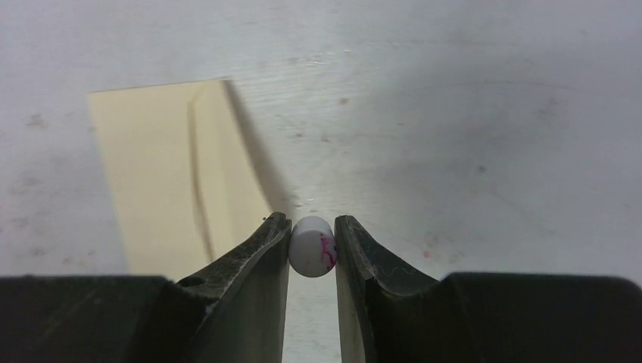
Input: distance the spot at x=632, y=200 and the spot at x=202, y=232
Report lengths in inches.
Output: 12.5 inches
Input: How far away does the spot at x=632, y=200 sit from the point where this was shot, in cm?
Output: 21.7 centimetres
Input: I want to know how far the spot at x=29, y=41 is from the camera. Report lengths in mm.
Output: 267 millimetres
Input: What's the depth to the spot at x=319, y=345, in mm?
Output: 294 millimetres
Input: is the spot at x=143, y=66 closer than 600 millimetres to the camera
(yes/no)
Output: yes
